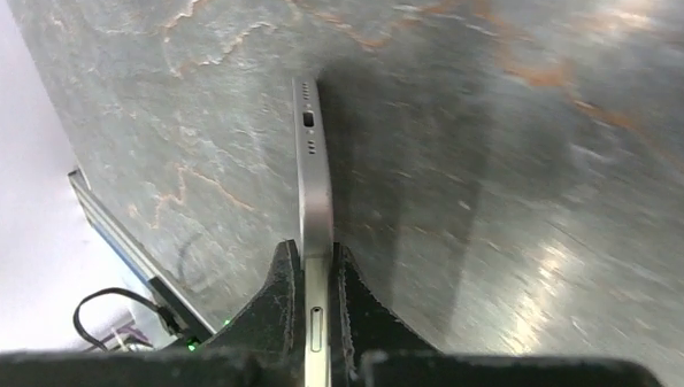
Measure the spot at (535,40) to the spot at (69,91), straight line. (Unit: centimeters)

Approximately 40.8 centimeters.

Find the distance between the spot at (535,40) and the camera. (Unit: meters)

The depth is 0.103 meters.

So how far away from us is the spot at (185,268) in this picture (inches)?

The camera is 15.9 inches from the spot at (185,268).

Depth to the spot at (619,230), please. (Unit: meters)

It's 0.109 meters away.

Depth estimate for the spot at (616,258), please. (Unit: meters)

It's roughly 0.113 meters from the lens.

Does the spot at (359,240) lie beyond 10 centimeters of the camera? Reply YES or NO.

YES

